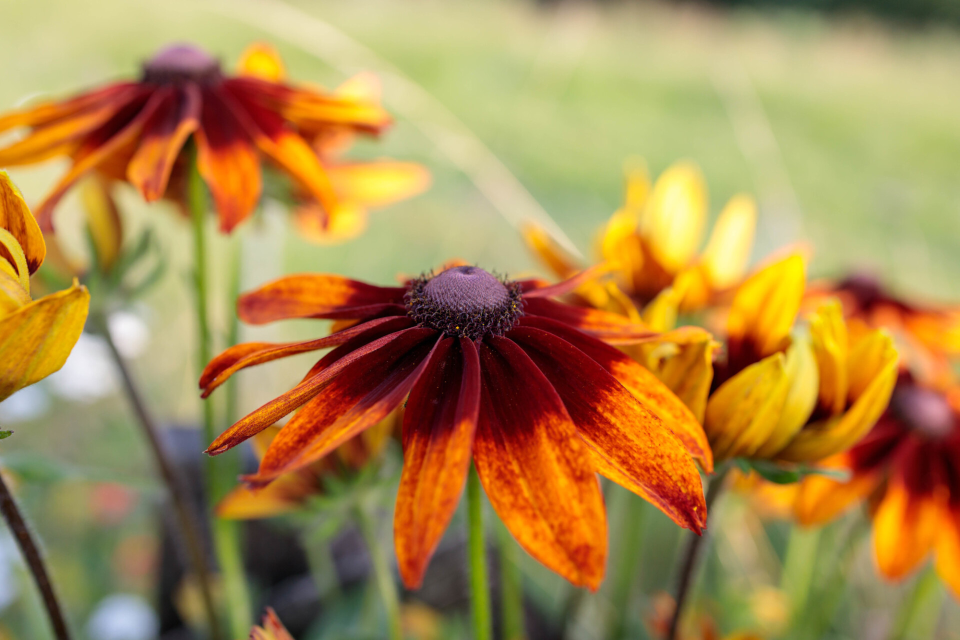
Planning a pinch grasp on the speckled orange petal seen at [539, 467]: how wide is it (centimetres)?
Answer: 1.5 cm
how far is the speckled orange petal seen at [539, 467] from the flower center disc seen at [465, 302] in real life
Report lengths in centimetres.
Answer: 3.2 cm
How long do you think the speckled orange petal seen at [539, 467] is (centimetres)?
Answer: 3.9 cm
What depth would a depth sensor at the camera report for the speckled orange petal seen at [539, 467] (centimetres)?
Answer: 13.9 cm
